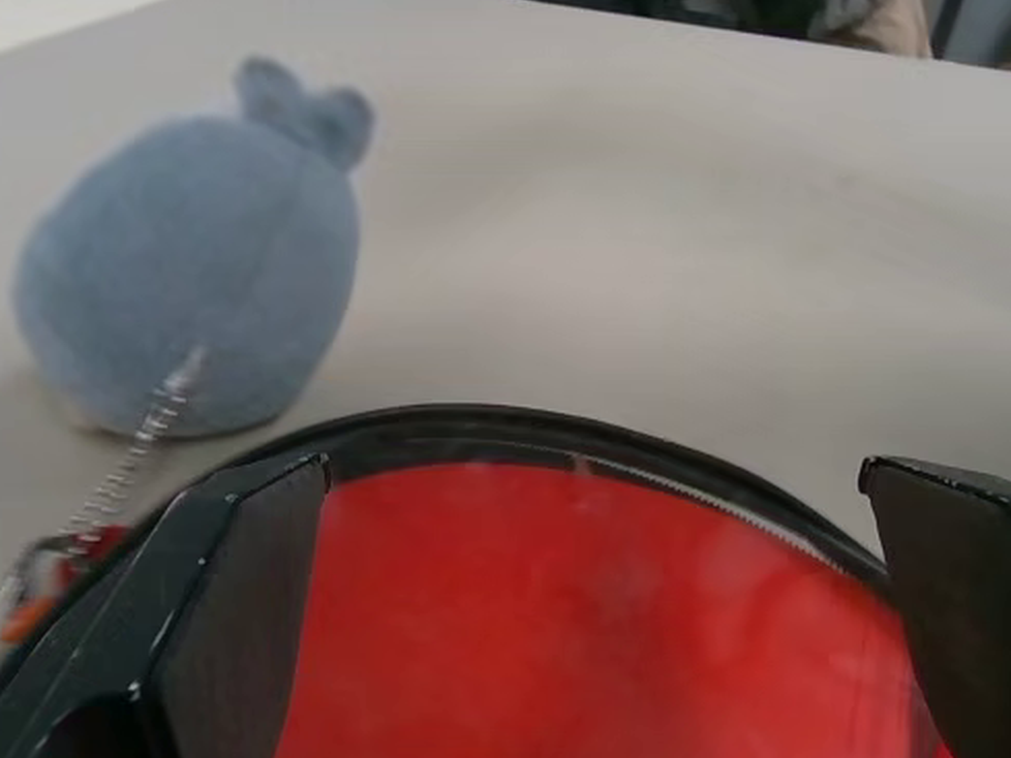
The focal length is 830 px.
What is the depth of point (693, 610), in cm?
17.4
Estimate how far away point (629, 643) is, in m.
0.167
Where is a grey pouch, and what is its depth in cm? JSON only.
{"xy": [189, 304], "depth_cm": 19.9}
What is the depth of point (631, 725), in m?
0.155
